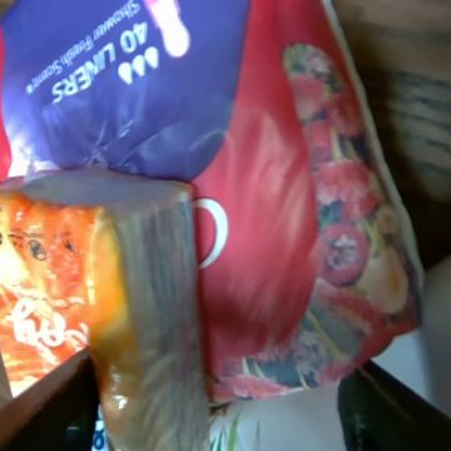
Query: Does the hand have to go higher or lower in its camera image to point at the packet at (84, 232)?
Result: Up in the wrist-cam view.
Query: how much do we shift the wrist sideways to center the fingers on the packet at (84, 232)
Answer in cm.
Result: About 2.5 centimeters to the left, I think.
